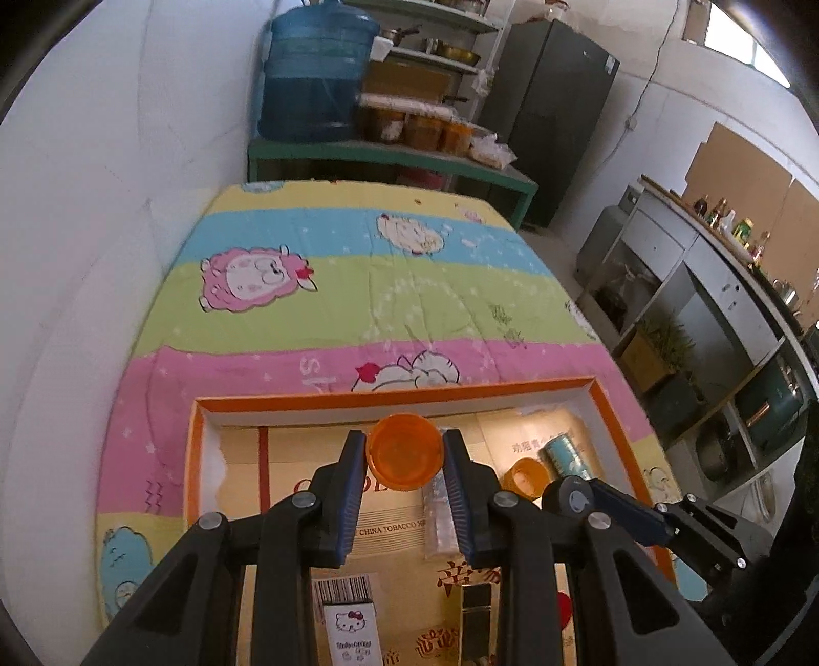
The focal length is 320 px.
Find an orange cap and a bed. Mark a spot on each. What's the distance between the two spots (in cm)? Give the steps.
Orange cap: pixel (405, 452), depth ≈ 12.3 cm
Bed: pixel (359, 286), depth ≈ 29.3 cm
Difference in the image plane ≈ 11.5 cm
Depth difference = 29.3 - 12.3 = 17.0 cm
Distance = √(difference in the image plane² + depth difference²) = √(11.5² + 17.0²) = 20.5 cm
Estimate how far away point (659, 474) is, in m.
0.224
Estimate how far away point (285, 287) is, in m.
0.271
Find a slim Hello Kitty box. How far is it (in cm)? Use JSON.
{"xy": [351, 623], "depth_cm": 10.9}
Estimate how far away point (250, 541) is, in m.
0.065
